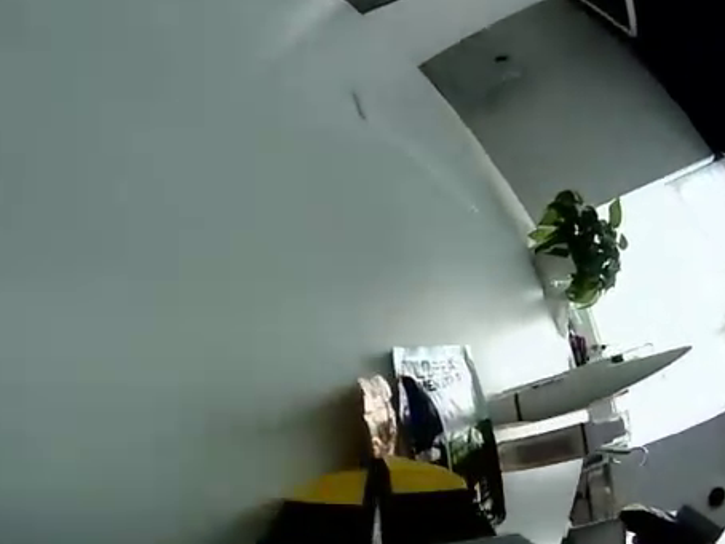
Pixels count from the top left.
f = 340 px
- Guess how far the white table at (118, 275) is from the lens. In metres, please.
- 0.090 metres
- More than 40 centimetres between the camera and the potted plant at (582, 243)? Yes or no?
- yes
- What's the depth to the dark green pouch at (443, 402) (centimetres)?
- 20.0 centimetres
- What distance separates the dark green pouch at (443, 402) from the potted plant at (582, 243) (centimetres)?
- 90.3 centimetres
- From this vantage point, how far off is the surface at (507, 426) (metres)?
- 0.234 metres
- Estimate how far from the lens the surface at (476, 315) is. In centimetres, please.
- 32.2 centimetres
